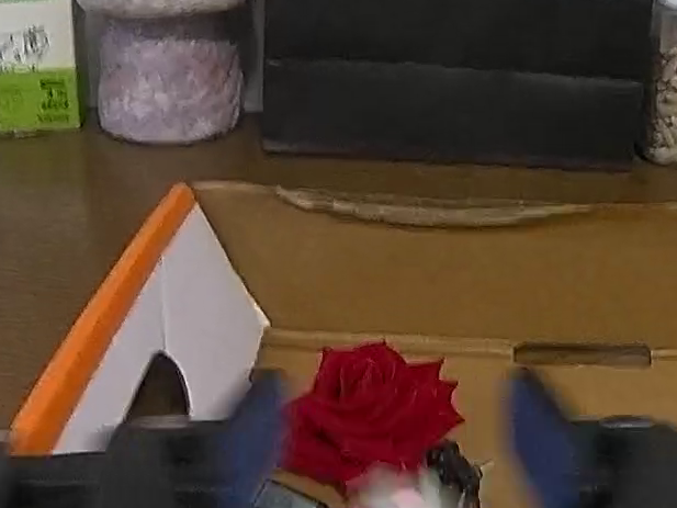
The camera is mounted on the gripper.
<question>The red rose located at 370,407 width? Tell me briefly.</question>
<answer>Close to 4.7 cm.</answer>
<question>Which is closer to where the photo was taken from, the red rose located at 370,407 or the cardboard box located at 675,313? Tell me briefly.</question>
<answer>The red rose sits closer.</answer>
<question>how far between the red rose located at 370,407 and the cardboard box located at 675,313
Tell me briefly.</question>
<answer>My estimate is 14.7 cm.</answer>
